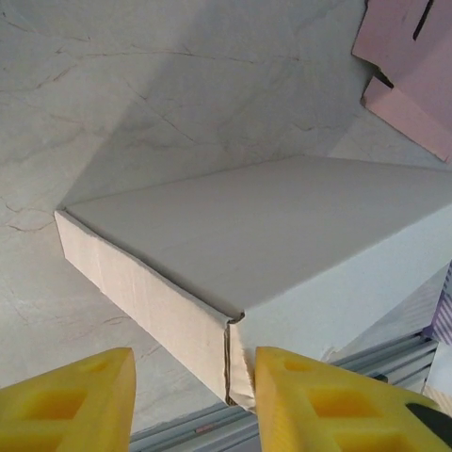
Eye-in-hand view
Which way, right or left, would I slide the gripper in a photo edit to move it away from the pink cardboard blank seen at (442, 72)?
Left.
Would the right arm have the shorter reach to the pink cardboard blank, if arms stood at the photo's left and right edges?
Yes.
